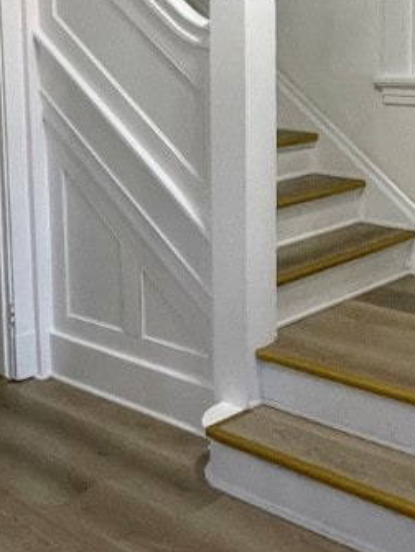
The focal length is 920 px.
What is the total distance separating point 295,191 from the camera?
3.54 meters

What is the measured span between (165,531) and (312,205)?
1402mm

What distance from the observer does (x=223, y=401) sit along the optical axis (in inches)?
121

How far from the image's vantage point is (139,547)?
264 cm

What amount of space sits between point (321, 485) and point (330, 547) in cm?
16

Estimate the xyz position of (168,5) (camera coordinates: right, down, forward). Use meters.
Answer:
(-0.13, -0.90, 2.98)

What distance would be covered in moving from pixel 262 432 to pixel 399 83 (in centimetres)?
155

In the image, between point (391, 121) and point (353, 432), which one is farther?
point (391, 121)

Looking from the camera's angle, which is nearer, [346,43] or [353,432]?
[353,432]

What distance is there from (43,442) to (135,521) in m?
0.62

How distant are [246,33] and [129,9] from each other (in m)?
0.64

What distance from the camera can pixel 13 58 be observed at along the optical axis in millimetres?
3435

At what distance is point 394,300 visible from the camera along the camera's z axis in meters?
3.40

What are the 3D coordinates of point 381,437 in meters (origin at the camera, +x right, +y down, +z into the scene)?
(0.51, 0.47, 2.77)

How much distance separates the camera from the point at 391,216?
3745mm

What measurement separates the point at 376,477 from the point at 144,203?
1.24 meters

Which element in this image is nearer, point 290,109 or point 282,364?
point 282,364

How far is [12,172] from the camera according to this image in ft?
11.6

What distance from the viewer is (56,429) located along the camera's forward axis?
3.35 metres

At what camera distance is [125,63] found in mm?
3204

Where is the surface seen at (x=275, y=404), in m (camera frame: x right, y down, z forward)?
(0.22, 0.41, 3.02)
